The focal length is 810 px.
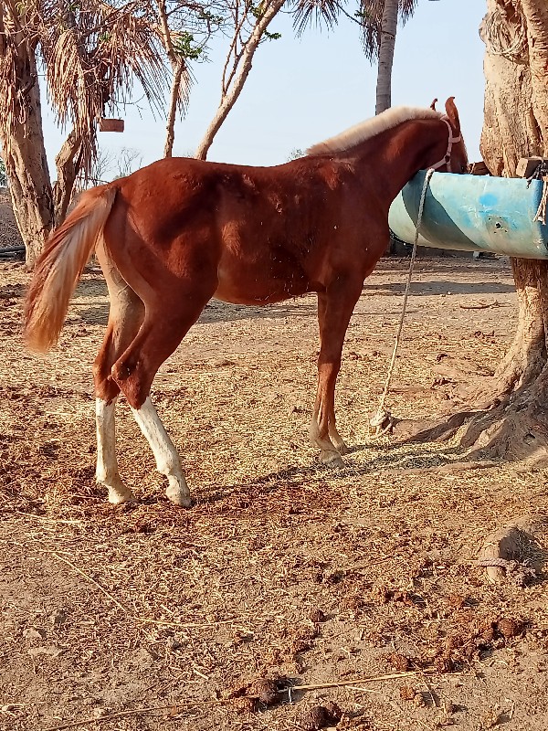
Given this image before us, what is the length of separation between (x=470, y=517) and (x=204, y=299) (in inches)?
73.4

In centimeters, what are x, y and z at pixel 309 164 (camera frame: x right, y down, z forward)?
(22, -125, 504)

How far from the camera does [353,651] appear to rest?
3082mm

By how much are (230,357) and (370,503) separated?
3719 millimetres

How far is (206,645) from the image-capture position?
314 centimetres

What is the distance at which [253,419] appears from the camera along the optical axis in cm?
602

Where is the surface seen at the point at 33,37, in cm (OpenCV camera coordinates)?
(-343, -466, 1156)

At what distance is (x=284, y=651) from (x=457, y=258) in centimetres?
1499

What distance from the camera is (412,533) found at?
4.15 metres

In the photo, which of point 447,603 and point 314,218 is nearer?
point 447,603

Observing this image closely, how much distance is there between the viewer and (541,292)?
555 cm

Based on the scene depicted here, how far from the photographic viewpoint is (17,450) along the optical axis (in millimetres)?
5312

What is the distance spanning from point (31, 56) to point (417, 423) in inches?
360

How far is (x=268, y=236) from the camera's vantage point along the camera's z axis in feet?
15.4

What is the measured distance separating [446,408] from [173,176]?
2.77 meters

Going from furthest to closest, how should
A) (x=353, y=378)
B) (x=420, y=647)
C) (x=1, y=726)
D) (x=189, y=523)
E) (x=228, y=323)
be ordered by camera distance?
(x=228, y=323) > (x=353, y=378) > (x=189, y=523) > (x=420, y=647) > (x=1, y=726)

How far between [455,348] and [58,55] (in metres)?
6.50

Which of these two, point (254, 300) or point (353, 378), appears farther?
point (353, 378)

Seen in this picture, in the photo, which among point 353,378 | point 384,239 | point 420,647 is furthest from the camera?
point 353,378

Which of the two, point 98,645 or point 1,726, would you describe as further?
point 98,645

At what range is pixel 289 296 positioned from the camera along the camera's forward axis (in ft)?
16.6

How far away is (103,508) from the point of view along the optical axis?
446 cm

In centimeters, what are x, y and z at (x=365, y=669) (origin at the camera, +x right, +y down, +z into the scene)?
(34, 111, 297)
